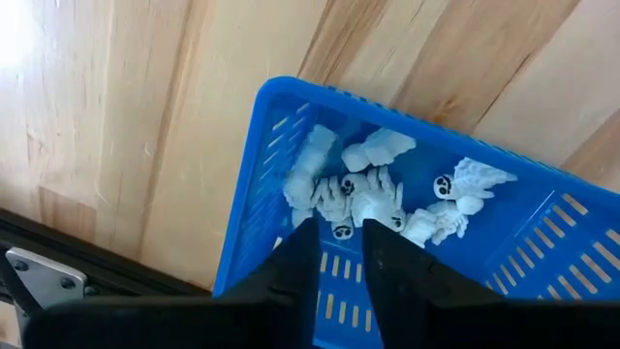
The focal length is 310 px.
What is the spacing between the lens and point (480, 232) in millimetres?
166

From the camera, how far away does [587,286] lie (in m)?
0.127

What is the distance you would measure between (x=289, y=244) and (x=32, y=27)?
167 millimetres

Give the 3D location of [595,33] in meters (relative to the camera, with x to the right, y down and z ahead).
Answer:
(0.109, -0.056, 0.120)

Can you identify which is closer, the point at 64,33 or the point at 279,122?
the point at 279,122

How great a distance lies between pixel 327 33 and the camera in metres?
0.132

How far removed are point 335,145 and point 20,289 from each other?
8.90 inches

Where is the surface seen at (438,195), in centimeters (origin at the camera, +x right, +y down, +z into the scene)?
(6.2, 0.9, 15.5)

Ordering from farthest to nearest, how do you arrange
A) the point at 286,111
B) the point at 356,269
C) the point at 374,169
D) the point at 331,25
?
the point at 356,269, the point at 374,169, the point at 331,25, the point at 286,111

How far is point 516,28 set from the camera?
123 mm

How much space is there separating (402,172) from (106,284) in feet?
0.656

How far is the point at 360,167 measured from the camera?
149mm

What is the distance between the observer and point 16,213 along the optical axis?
0.211 meters

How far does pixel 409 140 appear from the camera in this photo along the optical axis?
5.49 inches

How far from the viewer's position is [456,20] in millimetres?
124

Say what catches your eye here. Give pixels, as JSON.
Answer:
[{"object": "blue tray", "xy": [292, 127]}]

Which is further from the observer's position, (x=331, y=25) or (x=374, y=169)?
(x=374, y=169)

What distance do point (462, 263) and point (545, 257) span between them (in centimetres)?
4.1
